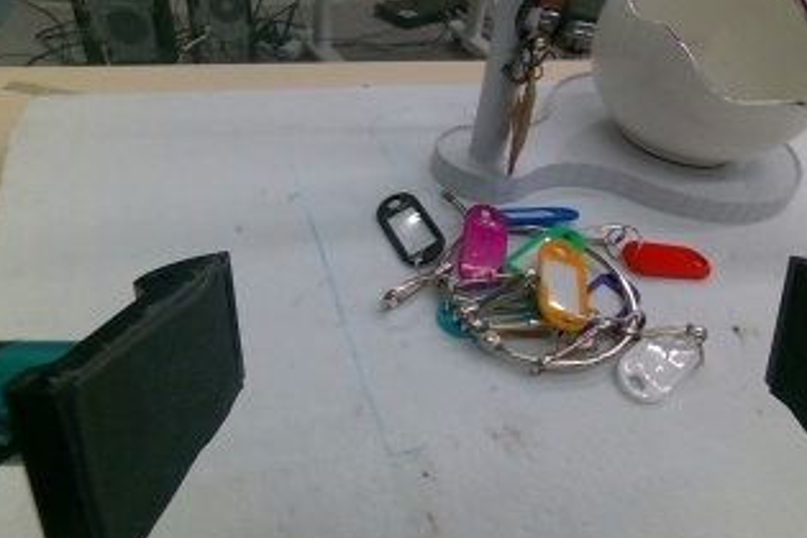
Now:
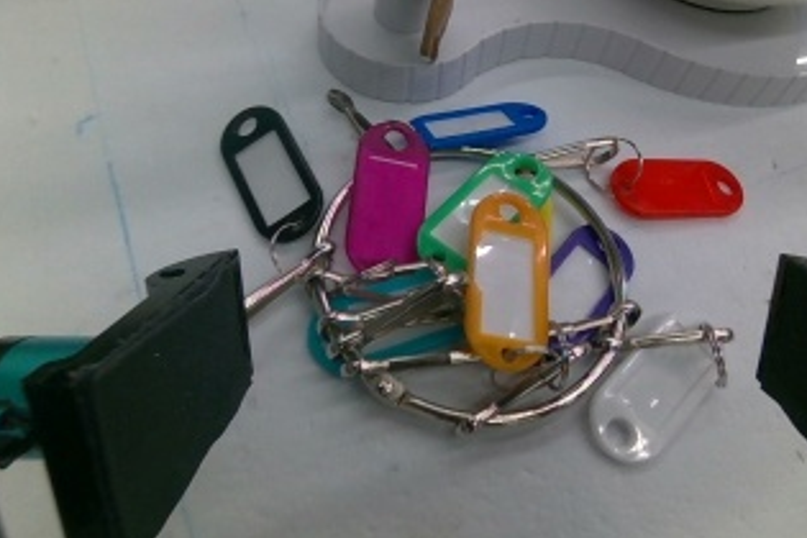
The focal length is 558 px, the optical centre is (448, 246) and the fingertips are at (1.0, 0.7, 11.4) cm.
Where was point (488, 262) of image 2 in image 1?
[550, 273]
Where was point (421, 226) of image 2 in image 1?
[505, 260]
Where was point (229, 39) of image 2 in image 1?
[375, 162]
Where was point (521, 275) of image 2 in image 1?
[571, 283]
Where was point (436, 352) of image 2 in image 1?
[520, 324]
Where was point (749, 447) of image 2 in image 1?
[724, 403]
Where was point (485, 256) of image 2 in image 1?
[548, 270]
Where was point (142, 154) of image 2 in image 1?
[328, 215]
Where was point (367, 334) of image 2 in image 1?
[477, 308]
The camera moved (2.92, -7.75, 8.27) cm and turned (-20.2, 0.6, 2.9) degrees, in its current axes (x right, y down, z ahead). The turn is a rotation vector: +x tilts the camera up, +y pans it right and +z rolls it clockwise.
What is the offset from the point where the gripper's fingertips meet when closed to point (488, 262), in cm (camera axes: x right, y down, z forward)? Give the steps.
Match in image 1: (550, 273)
Lens distortion: small
With the camera's turn undone = (550, 273) rotated by (20.2, -0.6, -2.9) degrees = (545, 66)
Parallax in y = 66 - 262 = -196 px
Pixels from centre = 66 - 246 = -180 px
Depth = (focal length * move down - pixels from centre * move ahead) / parallax = (558 * (-7.75) - (-180) * 8.27) / (-196) = (-4324.5 - (-1488.6)) / (-196) = -2835.9 / (-196) = 14.5 cm
Right of the camera = (x - centre x) * depth / focal length = (488 - 448) * 14.5 / 558 = 1.0 cm
Down from the camera = (y - centre y) * depth / focal length = (262 - 246) * 14.5 / 558 = 0.4 cm
From the fingertips = (right, down, depth) - fingertips = (1.0, 0.4, 14.5) - (1.0, 0.7, 11.4) = (0.0, -0.3, 3.1) cm
Between the fingers? no
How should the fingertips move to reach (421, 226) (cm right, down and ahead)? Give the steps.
Match in image 1: (505, 260)
Lens distortion: small
With the camera's turn undone = (505, 260) rotated by (20.2, -0.6, -2.9) degrees = (498, 54)
Parallax in y = 54 - 226 = -172 px
Pixels from centre = 54 - 246 = -192 px
Depth = (focal length * move down - pixels from centre * move ahead) / parallax = (558 * (-7.75) - (-192) * 8.27) / (-172) = (-4324.5 - (-1587.84)) / (-172) = -2736.66 / (-172) = 15.9 cm
Right of the camera = (x - centre x) * depth / focal length = (421 - 448) * 15.9 / 558 = -0.8 cm
Down from the camera = (y - centre y) * depth / focal length = (226 - 246) * 15.9 / 558 = -0.6 cm
From the fingertips = (right, down, depth) - fingertips = (-0.8, -0.6, 15.9) - (1.0, 0.7, 11.4) = (-1.8, -1.3, 4.5) cm
Between the fingers? no
